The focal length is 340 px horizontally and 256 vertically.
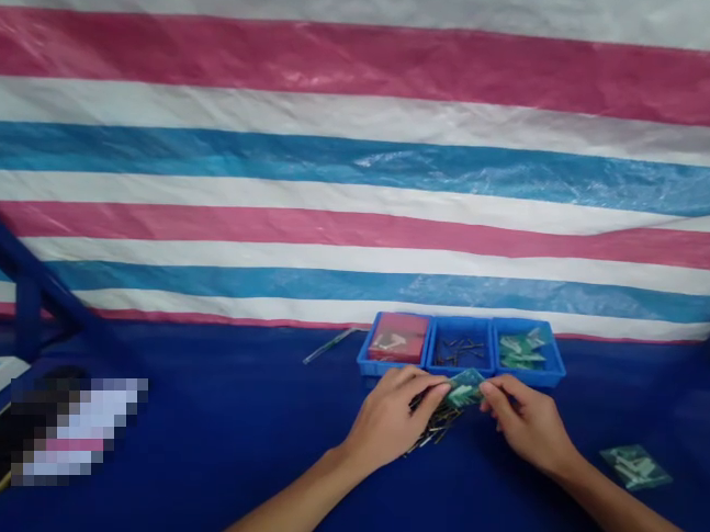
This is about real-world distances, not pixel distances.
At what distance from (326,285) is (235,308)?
18.2cm

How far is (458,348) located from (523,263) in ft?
0.698

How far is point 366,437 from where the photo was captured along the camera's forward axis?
0.341m

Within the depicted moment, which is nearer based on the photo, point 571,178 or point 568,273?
point 571,178

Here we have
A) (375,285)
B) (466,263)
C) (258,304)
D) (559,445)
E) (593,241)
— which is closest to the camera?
(559,445)

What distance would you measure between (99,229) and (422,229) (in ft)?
1.602

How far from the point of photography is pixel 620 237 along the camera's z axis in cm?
43.4

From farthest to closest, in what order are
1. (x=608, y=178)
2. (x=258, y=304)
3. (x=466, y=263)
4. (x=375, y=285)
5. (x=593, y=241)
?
(x=258, y=304) → (x=375, y=285) → (x=466, y=263) → (x=593, y=241) → (x=608, y=178)

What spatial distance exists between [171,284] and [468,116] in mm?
587

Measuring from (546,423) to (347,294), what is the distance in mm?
399

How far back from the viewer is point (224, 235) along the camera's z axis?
1.979 feet

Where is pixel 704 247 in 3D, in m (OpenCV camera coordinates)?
(0.488, -0.040, 0.398)

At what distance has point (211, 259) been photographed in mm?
621

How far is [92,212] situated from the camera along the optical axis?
2.005 feet

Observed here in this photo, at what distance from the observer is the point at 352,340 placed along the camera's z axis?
24.15 inches

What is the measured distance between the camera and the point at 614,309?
0.487 m

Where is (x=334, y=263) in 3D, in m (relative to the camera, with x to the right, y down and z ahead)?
(-0.029, -0.005, 0.592)

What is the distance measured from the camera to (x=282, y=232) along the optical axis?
0.588 m

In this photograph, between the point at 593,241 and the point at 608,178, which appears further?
the point at 593,241

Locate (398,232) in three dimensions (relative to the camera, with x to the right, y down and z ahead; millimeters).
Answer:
(70, -69, 543)

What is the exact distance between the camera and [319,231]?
0.578m

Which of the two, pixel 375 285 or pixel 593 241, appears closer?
pixel 593 241

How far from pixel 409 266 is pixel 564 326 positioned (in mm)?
306
